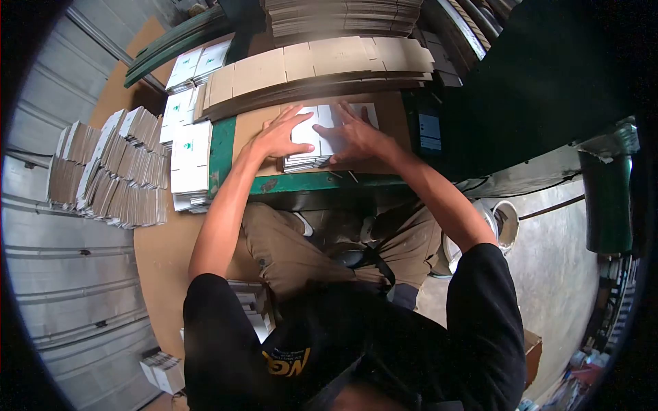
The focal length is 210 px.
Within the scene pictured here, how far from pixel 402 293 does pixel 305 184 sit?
396 mm

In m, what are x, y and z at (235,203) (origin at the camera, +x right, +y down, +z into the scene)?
(-0.160, -0.001, 0.350)

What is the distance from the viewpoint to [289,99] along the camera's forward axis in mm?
545

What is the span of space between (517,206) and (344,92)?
169.3 cm

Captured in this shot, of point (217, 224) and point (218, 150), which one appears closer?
point (217, 224)

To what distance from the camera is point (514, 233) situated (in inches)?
37.33

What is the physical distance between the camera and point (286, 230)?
61.9 centimetres

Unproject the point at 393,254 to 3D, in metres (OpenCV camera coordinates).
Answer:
(0.200, 0.149, 0.587)

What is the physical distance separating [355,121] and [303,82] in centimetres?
18.2

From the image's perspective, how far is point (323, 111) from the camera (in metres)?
0.497

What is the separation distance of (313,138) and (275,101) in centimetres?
19.5

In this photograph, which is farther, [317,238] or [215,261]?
[317,238]

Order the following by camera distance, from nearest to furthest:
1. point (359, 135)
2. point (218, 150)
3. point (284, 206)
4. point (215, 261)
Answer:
point (215, 261) < point (359, 135) < point (218, 150) < point (284, 206)

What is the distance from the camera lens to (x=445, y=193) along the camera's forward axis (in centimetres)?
31.6

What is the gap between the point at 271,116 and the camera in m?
0.562

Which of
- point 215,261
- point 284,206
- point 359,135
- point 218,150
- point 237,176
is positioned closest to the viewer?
point 215,261

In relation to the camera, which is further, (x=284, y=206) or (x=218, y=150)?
(x=284, y=206)

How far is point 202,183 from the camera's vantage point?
1.792 feet

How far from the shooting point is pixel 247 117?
575 mm

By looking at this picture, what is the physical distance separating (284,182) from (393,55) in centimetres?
46.9

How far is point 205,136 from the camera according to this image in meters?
0.552

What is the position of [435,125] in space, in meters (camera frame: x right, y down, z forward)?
(0.320, -0.231, 0.524)

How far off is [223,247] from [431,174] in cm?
38.0
